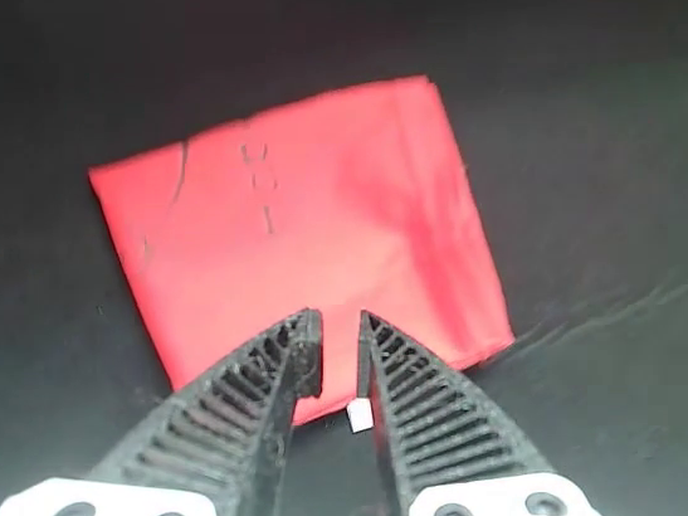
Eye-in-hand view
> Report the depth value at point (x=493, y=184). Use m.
approximately 0.32 m
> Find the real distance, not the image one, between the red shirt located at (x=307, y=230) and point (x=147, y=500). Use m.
approximately 0.20 m
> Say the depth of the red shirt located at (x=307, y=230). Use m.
approximately 0.27 m
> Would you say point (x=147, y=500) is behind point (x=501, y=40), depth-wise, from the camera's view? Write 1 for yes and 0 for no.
0
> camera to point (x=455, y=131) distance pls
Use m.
approximately 0.32 m
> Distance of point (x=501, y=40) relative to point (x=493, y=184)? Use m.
approximately 0.09 m
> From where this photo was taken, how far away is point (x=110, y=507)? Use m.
approximately 0.08 m
